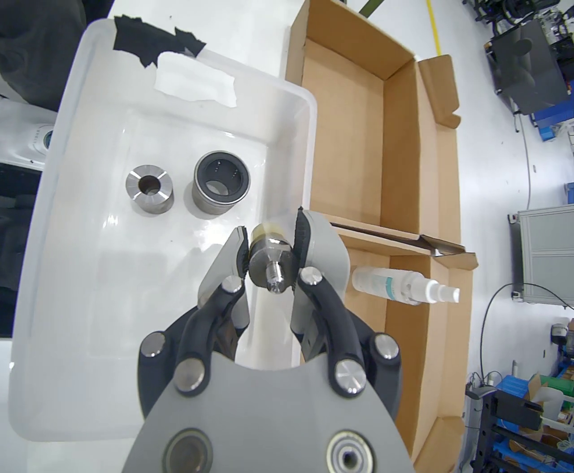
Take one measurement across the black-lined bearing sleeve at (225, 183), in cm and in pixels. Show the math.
True size ≈ 5.0 cm
Edges: (193, 180), (249, 186)
Apparent size = √((249 - 193)² + (186 - 180)²) = 56 px
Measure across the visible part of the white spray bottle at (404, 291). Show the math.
True size ≈ 4.0 cm
Edges: (402, 303), (408, 270)
Apparent size = √((408 - 402)² + (303 - 270)²) = 34 px
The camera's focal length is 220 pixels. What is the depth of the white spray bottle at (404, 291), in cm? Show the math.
Depth = focal length · true size / apparent size = 220 · 4.0 / 34 = 25.9 cm
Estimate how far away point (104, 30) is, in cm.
14.8
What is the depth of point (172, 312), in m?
0.236
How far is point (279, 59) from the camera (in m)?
0.320
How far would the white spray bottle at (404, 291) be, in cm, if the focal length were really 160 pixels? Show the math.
Depth = focal length · true size / apparent size = 160 · 4.0 / 34 = 18.8 cm
